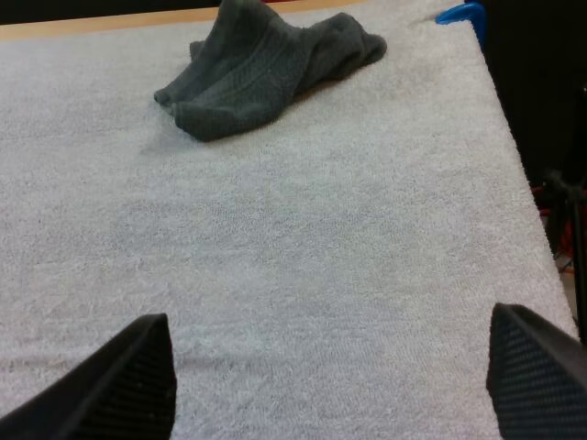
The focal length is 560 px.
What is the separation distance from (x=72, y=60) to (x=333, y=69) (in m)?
0.304

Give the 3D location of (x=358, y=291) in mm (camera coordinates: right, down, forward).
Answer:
(40, 43, 387)

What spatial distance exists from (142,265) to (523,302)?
0.272 meters

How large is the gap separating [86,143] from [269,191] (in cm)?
19.6

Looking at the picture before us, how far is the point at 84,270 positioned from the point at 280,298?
15.6 centimetres

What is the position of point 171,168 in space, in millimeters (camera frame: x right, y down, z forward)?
(-115, -54, 497)

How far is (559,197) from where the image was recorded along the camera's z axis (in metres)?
0.953

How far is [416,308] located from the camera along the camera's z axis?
14.68 inches

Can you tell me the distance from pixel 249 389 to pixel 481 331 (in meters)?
0.151

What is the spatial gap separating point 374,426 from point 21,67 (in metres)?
0.562

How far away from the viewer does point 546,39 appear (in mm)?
890

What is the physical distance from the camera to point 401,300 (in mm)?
379

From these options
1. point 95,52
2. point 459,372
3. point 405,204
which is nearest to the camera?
point 459,372

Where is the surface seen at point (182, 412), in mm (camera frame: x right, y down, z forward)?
(-71, 112, 342)

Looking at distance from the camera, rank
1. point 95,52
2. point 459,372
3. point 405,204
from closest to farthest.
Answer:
point 459,372
point 405,204
point 95,52

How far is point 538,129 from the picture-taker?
1014 mm

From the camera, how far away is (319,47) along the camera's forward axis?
527mm

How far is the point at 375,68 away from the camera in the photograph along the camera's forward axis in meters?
0.562

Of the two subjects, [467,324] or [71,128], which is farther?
[71,128]

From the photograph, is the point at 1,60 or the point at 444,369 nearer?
the point at 444,369

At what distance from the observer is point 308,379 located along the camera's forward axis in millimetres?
347

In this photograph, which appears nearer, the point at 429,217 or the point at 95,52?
the point at 429,217

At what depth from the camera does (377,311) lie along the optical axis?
0.375m
